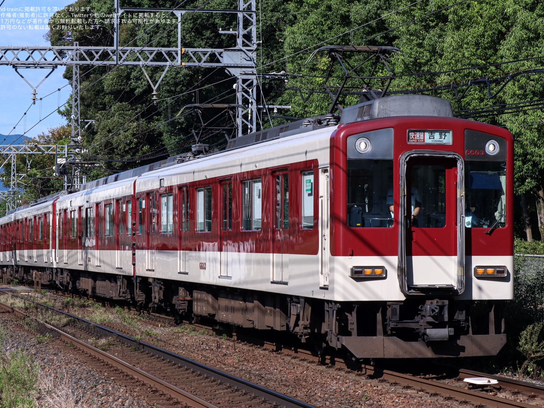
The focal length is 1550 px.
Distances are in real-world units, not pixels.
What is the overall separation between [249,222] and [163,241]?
7790 millimetres

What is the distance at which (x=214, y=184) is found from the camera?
26.0 metres

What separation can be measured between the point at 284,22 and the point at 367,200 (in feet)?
179

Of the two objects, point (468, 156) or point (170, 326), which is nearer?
point (468, 156)

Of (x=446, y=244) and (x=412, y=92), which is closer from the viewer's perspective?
(x=446, y=244)

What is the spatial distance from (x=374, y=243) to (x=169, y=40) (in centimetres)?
5567

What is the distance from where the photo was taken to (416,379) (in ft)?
58.6

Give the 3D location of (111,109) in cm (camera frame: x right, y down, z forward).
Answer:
(-822, -485, 7929)

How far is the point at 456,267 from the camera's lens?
18304mm

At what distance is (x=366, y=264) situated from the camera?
706 inches

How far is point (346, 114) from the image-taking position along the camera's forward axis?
2017 cm

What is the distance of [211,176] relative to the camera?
1031 inches

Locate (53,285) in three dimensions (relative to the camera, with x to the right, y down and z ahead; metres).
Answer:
(-8.35, 3.11, 59.32)

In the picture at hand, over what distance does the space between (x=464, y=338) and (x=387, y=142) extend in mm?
2481

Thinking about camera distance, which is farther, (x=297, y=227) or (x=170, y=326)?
(x=170, y=326)

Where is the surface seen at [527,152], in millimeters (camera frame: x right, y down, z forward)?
(7423, -1489, 45117)

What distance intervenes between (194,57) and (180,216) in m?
13.6

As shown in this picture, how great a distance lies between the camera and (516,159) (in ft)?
153

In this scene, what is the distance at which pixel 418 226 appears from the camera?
60.3 feet

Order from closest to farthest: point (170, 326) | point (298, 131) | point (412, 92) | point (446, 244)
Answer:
point (446, 244)
point (298, 131)
point (170, 326)
point (412, 92)

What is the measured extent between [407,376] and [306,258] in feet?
7.35

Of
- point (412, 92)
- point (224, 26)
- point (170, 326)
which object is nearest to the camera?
point (170, 326)

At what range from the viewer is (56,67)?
41.2 m
